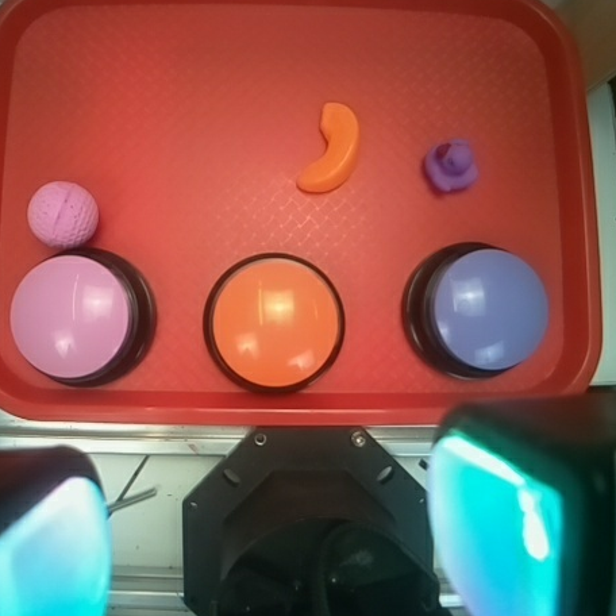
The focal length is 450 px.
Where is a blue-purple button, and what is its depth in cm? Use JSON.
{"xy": [484, 311], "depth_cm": 25.6}
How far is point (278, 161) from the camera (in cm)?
29.1
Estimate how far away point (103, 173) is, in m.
0.29
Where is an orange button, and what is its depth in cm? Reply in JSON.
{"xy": [272, 322], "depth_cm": 25.0}
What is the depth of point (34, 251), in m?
0.28
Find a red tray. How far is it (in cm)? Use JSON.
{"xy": [270, 64], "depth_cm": 29.4}
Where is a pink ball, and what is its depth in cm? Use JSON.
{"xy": [64, 212], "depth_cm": 24.9}
